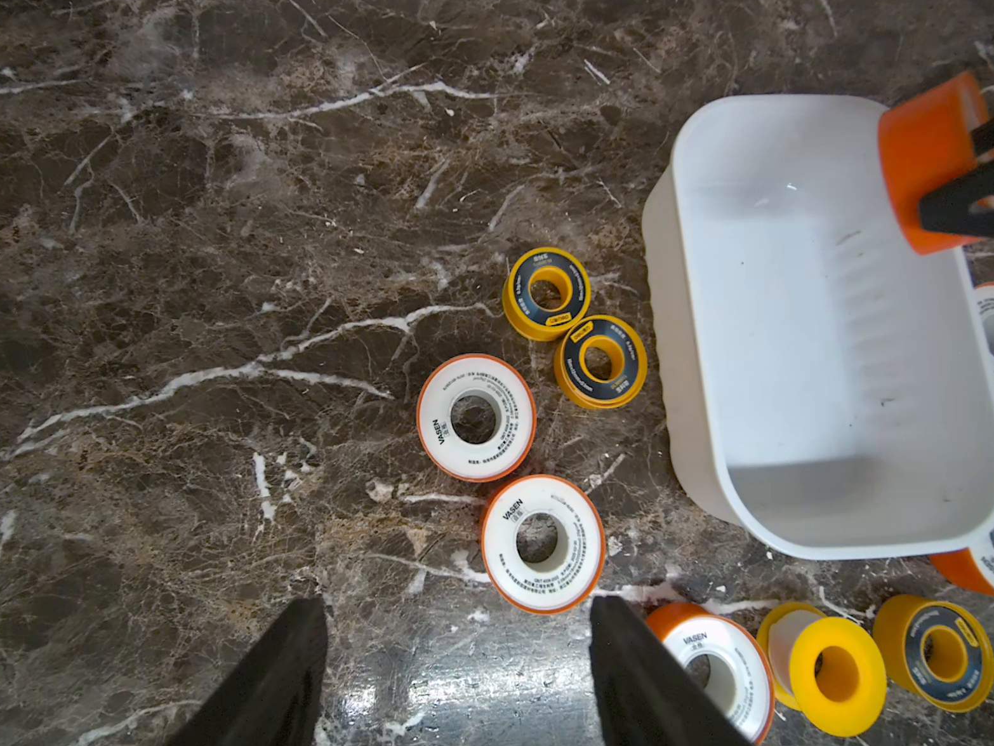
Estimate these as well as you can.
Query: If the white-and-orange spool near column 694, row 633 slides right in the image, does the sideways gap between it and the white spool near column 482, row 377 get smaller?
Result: No.
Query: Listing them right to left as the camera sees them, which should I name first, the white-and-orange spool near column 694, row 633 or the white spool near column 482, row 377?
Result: The white-and-orange spool.
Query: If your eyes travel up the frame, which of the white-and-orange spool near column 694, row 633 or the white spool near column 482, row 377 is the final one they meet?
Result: The white spool.
